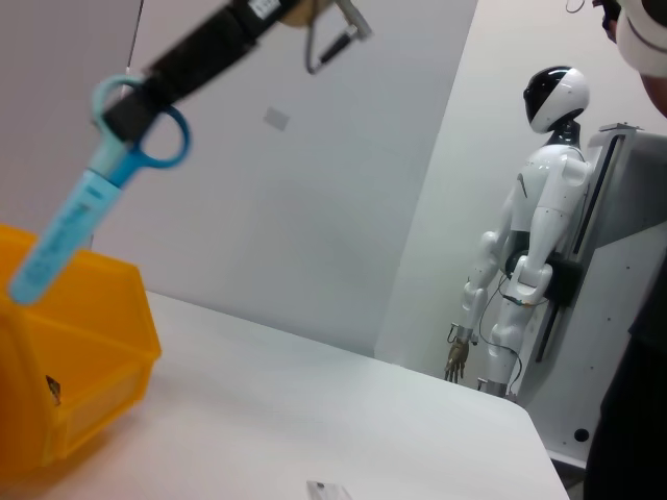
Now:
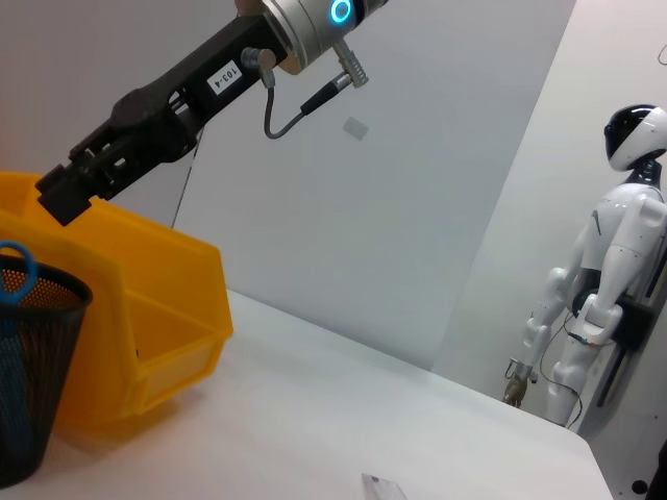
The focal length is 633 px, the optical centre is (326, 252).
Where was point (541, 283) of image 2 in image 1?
[475, 248]
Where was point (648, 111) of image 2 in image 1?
[564, 73]
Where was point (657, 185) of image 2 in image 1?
[576, 145]
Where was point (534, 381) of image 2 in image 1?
[475, 343]
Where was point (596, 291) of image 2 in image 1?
[526, 252]
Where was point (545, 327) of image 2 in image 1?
[482, 290]
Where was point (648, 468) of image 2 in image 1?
[589, 417]
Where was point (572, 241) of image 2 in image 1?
[501, 204]
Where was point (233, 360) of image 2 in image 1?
[168, 374]
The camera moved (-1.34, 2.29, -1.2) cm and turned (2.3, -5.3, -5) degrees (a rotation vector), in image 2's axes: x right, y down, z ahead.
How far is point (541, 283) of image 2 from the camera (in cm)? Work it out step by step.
Same point in image 1: (475, 248)
Lens distortion: small
With the camera's turn undone = (475, 248) rotated by (-2.3, 5.3, 5) degrees = (537, 290)
Shift in y = 290 - 283 = 7 px, too small to triangulate
Depth by eye ≈ 233.1 cm
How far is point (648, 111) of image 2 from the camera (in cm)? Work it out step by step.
Same point in image 1: (564, 73)
Lens distortion: small
With the camera's turn undone = (564, 73) rotated by (-2.3, 5.3, 5) degrees = (645, 118)
Shift in y = 118 - 111 = 7 px, too small to triangulate
Depth by eye ≈ 192.9 cm
